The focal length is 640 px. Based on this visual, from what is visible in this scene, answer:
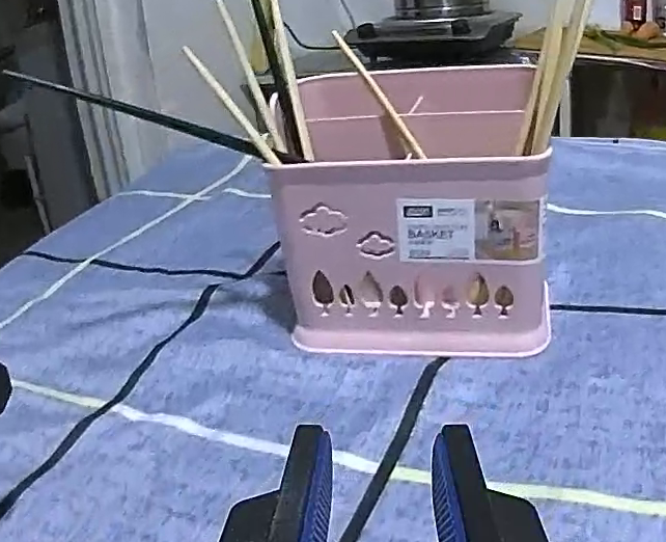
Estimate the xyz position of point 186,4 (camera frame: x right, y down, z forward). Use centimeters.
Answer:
(-32.6, -58.0, 128.8)

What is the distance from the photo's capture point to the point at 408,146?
0.345 m

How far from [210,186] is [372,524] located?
1.567 feet

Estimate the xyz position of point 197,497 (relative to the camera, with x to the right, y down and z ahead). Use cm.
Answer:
(-6.1, 10.0, 26.6)

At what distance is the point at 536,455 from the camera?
0.848 feet

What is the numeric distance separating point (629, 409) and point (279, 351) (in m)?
0.189

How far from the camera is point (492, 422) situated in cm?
28.4

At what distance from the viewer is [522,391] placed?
29.8cm

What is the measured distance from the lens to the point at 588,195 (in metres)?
0.506

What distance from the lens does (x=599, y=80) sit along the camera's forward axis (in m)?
1.371

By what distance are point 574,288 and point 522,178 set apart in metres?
0.134

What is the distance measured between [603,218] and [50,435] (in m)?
0.413

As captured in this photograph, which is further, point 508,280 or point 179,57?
point 179,57

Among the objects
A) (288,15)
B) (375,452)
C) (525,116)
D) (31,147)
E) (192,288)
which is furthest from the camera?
(31,147)

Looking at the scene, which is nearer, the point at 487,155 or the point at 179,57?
the point at 487,155

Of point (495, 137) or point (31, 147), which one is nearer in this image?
point (495, 137)

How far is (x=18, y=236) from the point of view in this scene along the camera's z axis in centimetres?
265.3

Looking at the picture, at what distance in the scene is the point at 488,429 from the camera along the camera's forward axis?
0.917 ft

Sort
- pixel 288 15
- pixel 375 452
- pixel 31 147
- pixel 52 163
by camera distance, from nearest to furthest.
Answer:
pixel 375 452 < pixel 288 15 < pixel 52 163 < pixel 31 147

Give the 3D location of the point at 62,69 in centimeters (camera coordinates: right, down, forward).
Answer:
(-80.9, -59.8, 171.5)

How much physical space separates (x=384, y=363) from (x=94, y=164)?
1.324m

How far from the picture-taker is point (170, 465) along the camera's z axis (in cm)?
28.7

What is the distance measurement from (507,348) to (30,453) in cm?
25.9
